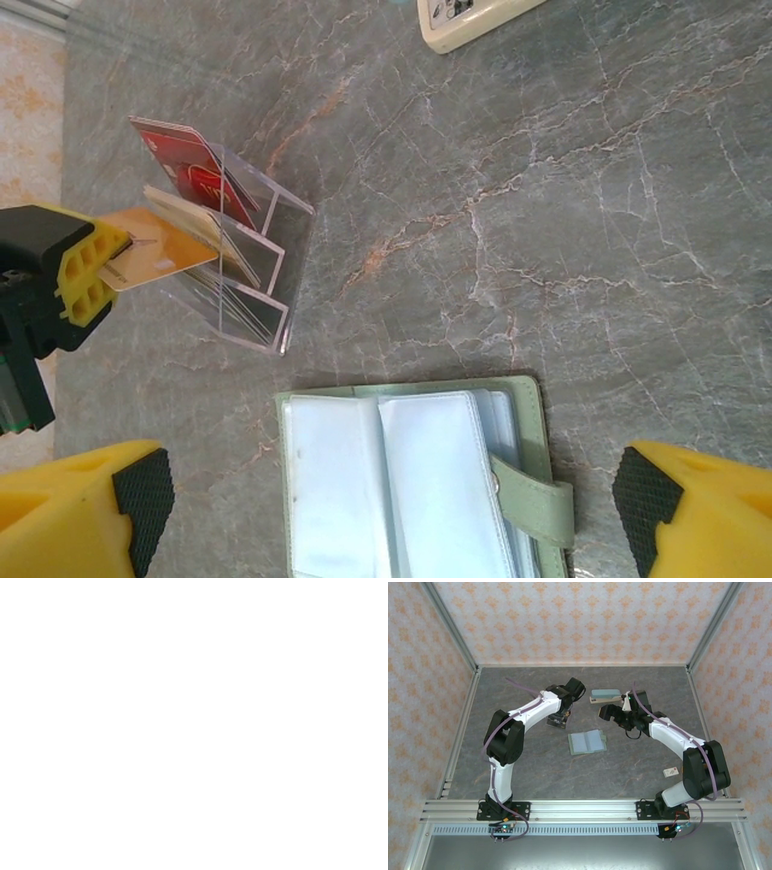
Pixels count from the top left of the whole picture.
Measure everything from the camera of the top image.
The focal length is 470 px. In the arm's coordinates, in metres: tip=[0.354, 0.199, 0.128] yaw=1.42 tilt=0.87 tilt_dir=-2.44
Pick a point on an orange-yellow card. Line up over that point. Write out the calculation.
Orange-yellow card: pixel (163, 247)
Going straight down, the gripper lands at: (588, 394)
Gap right in the image ≈ -0.194 m
Gap up in the image ≈ 0.068 m
Image right, in the arm's axes = (cos(yaw), sin(yaw)) = (cos(1.42), sin(1.42)) = (0.150, 0.989)
Image up, in the arm's axes = (-sin(yaw), cos(yaw)) = (-0.989, 0.150)
Move = gap right × image right + gap up × image up = -0.194 × (0.150, 0.989) + 0.068 × (-0.989, 0.150) = (-0.096, -0.182) m
Goal = tip + move = (0.354, 0.199) + (-0.096, -0.182) = (0.258, 0.017) m
Distance to move = √((-0.096)² + (-0.182)²) = 0.206 m
Already lined up (within 0.02 m)? 0.206 ≥ 0.02, so no
